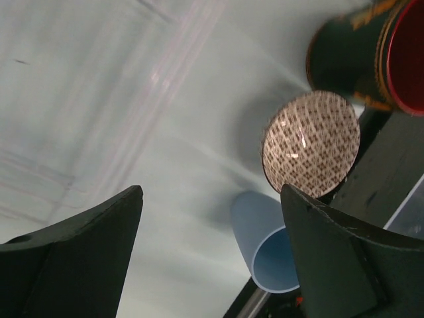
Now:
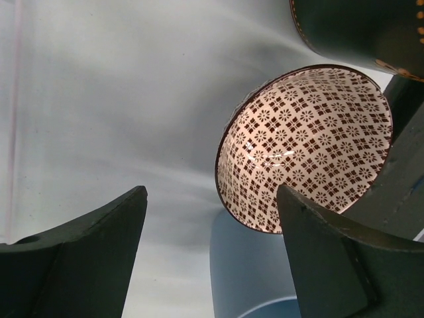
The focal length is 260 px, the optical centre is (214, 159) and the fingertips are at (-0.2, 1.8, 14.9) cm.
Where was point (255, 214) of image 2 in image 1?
[276, 183]
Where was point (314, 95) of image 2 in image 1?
[315, 114]
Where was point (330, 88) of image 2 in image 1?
[326, 110]
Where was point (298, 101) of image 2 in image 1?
[304, 118]
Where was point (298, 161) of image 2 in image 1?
[300, 161]
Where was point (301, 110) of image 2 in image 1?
[305, 125]
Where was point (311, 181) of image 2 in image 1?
[308, 173]
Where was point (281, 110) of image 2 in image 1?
[294, 124]
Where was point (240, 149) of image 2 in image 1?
[266, 144]
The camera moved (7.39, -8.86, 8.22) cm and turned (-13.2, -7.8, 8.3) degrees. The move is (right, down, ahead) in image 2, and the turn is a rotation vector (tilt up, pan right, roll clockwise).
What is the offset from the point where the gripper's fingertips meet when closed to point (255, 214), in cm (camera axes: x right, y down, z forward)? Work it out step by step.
In image 1: (276, 183)
Lens distortion: small
Corrected for the turn = (276, 183) rotated by (13.2, 7.8, -8.3) degrees = (314, 110)
Parallax in y = 110 − 214 = -104 px
Pixels from centre = 110 − 159 = -49 px
Depth = (focal length × move down − pixels from centre × move ahead) ÷ parallax = (260 × (-8.86) − (-49) × 8.22) ÷ (-104) = (-2303.6 − (-402.78)) ÷ (-104) = -1900.82 ÷ (-104) = 18.3 cm
Right of the camera = (x − centre x) × depth ÷ focal length = (255 − 214) × 18.3 ÷ 260 = 2.9 cm
Down from the camera = (y − centre y) × depth ÷ focal length = (214 − 159) × 18.3 ÷ 260 = 3.9 cm
Offset = (right, down, depth) − fingertips = (2.9, 3.9, 18.3) − (-0.2, 1.8, 14.9) = (3.1, 2.1, 3.4) cm
Between the fingers? no
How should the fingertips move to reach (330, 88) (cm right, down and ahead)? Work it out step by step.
In image 1: (326, 110)
Lens distortion: small
Corrected for the turn = (326, 110) rotated by (13.2, 7.8, -8.3) degrees = (368, 16)
Parallax in y = 16 − 88 = -72 px
Pixels from centre = 16 − 159 = -143 px
Depth = (focal length × move down − pixels from centre × move ahead) ÷ parallax = (260 × (-8.86) − (-143) × 8.22) ÷ (-72) = (-2303.6 − (-1175.46)) ÷ (-72) = -1128.14 ÷ (-72) = 15.7 cm
Right of the camera = (x − centre x) × depth ÷ focal length = (330 − 214) × 15.7 ÷ 260 = 7.0 cm
Down from the camera = (y − centre y) × depth ÷ focal length = (88 − 159) × 15.7 ÷ 260 = -4.3 cm
Offset = (right, down, depth) − fingertips = (7.0, -4.3, 15.7) − (-0.2, 1.8, 14.9) = (7.2, -6.1, 0.8) cm
Between the fingers? no
